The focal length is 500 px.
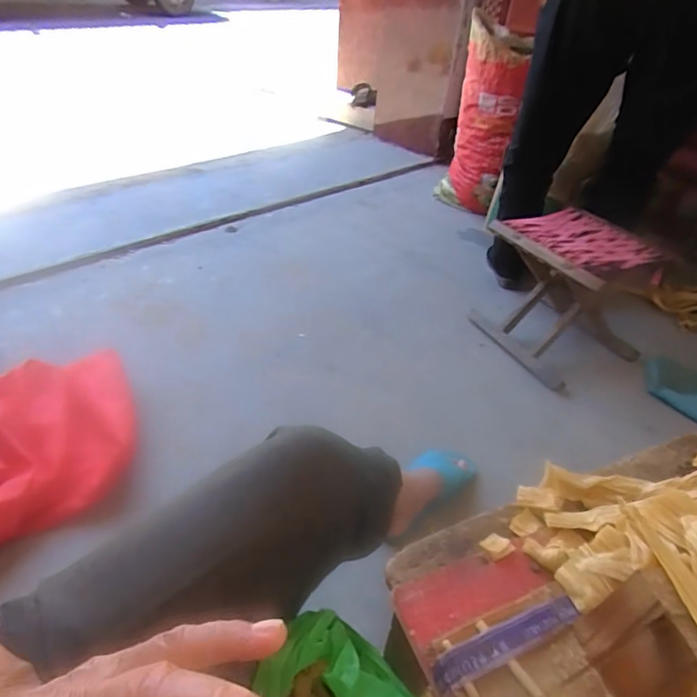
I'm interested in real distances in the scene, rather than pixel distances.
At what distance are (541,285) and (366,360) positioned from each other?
0.499 meters

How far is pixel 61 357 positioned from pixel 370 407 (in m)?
0.749

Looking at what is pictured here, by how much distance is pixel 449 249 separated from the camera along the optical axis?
164.2 centimetres

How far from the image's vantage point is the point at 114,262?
1.417 meters

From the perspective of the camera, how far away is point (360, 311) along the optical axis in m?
1.330

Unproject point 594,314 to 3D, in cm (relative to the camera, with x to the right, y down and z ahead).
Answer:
(62.8, -8.7, 127.2)

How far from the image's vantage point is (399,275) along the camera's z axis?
1.467 meters

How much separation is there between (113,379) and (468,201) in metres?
1.414

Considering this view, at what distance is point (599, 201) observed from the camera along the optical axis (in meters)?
1.377

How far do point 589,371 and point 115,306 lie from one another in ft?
3.892

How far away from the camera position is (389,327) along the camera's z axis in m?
1.281

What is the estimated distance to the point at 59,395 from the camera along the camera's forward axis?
37.16 inches

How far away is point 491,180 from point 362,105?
1.168m

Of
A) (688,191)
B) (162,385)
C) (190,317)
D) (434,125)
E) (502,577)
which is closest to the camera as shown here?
(502,577)

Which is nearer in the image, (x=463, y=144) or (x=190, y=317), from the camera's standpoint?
(x=190, y=317)

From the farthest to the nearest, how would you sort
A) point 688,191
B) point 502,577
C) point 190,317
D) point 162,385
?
point 688,191 → point 190,317 → point 162,385 → point 502,577

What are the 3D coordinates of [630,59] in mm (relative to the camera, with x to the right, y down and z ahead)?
(600, -615, 1060)

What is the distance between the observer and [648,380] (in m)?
1.154

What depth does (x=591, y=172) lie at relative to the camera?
1.328 meters

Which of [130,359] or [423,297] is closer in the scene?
[130,359]

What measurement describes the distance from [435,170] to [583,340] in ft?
4.162

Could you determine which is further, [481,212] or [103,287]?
[481,212]

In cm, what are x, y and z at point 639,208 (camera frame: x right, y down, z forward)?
(80.4, -38.6, 137.6)
